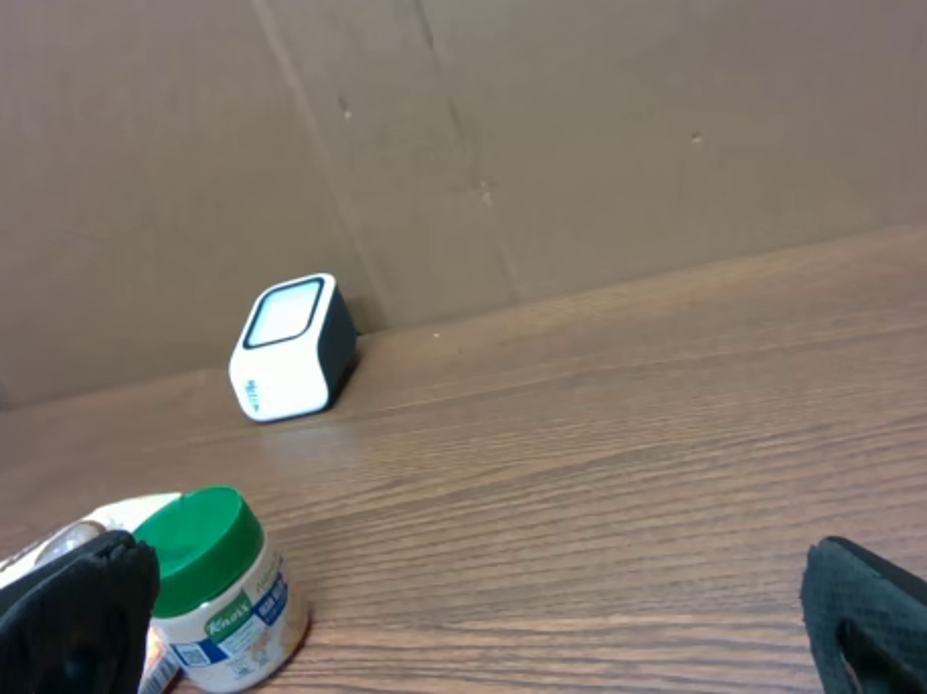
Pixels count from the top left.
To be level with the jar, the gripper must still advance 15 centimeters.
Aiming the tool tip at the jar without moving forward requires 12 centimeters left and 18 centimeters down.
